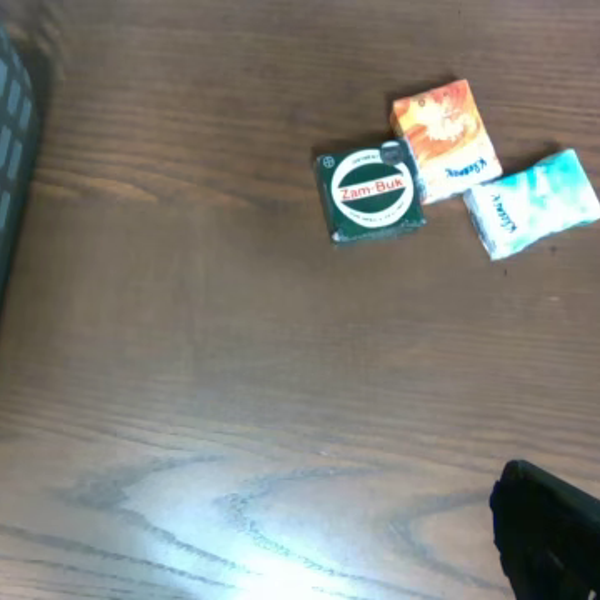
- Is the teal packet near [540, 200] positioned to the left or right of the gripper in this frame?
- right
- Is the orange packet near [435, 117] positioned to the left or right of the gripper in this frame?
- right
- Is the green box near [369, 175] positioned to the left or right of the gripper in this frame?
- right
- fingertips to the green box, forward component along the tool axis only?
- 302 mm
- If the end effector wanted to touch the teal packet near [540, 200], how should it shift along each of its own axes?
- right 206 mm, down 24 mm and forward 277 mm
